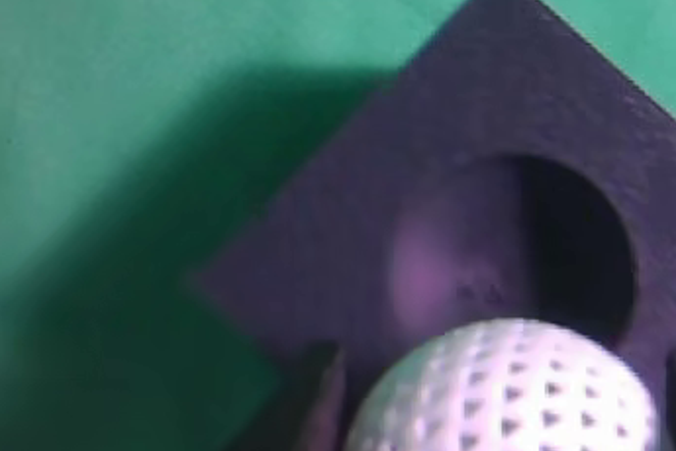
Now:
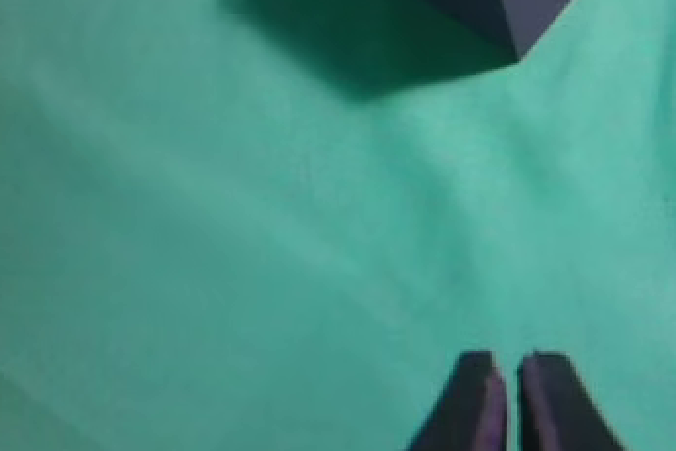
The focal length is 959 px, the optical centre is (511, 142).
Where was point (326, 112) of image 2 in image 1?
out of view
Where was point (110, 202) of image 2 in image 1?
out of view
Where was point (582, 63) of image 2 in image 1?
out of view
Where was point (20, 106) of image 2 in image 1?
out of view
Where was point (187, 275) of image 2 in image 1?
out of view
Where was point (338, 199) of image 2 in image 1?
out of view
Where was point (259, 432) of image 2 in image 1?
out of view
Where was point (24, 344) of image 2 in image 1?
out of view
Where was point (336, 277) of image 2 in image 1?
out of view
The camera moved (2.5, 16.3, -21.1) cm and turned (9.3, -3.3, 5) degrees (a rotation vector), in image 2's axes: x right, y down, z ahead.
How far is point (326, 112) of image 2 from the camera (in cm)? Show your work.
In image 1: out of view, so can't triangulate
Depth ~ 43.2 cm
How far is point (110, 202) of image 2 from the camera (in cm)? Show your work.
In image 1: out of view, so can't triangulate
Depth ~ 43.0 cm
